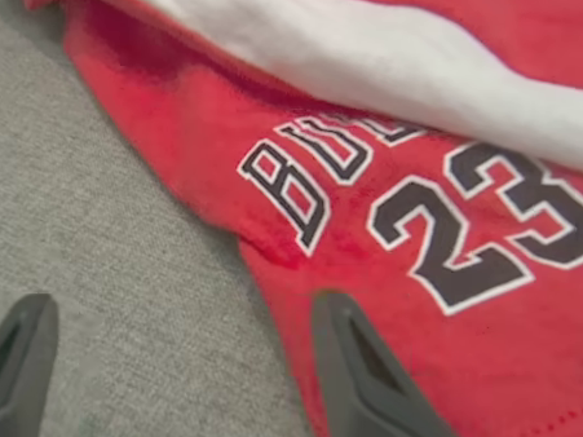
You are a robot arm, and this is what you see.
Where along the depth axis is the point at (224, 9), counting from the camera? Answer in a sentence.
The point at (224, 9) is at a depth of 6.4 inches.

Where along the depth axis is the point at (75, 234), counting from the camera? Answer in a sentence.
The point at (75, 234) is at a depth of 5.7 inches.

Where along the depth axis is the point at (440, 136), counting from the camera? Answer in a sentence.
The point at (440, 136) is at a depth of 5.7 inches.

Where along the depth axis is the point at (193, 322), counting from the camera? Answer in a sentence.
The point at (193, 322) is at a depth of 5.0 inches.

